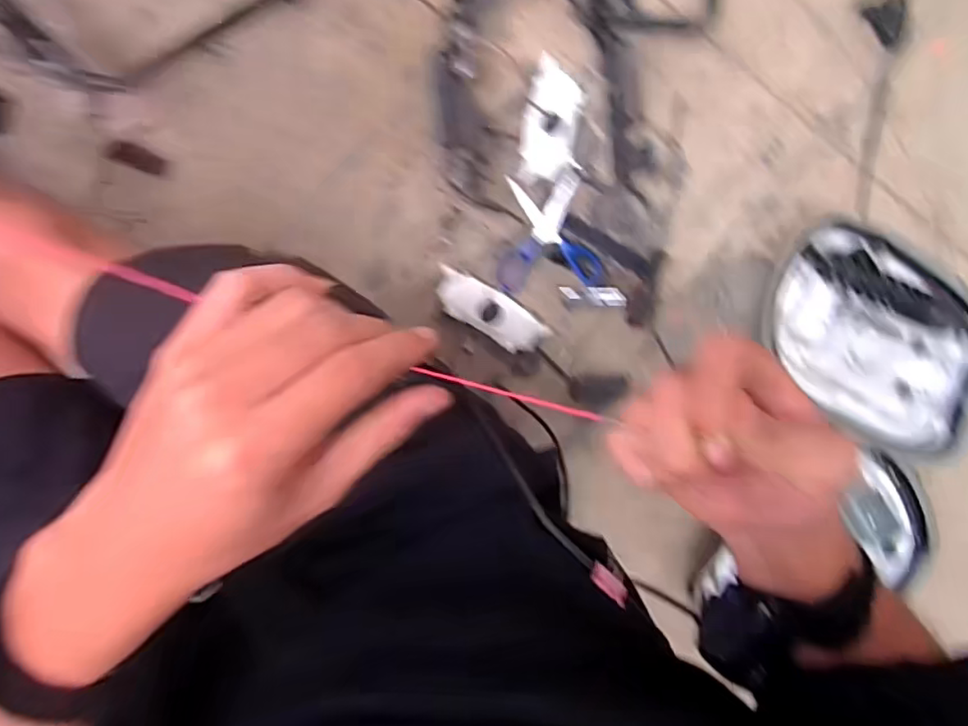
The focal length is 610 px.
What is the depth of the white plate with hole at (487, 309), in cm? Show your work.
Edge pixels: (440, 267), (551, 335)
Physical size ≈ 16.2 cm
Apparent size = √((551 − 440)² + (335 − 267)²) = 130 px
Distance = focal length × physical size ÷ apparent size = 610 × 16.2 ÷ 130 = 76.0 cm
